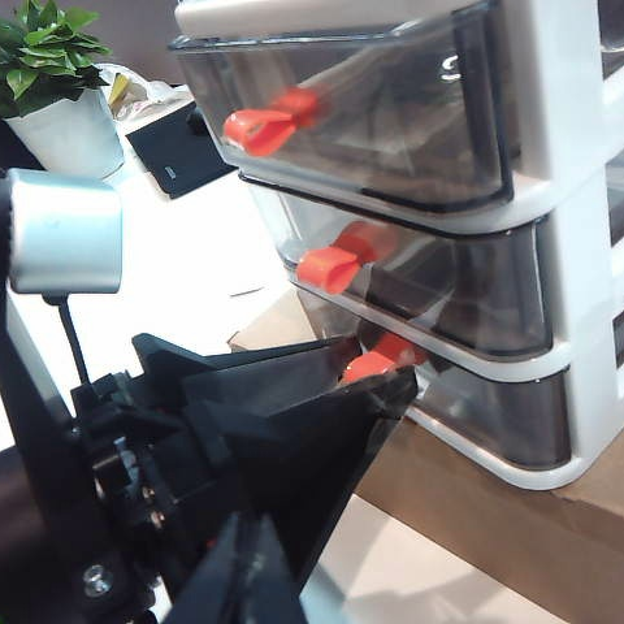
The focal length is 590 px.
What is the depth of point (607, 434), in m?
0.196
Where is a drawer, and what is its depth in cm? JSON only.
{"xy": [385, 113], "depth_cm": 14.3}
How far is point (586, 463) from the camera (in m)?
0.193
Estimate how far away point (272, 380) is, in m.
0.218
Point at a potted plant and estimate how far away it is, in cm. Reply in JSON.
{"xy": [24, 70], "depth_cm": 79.4}
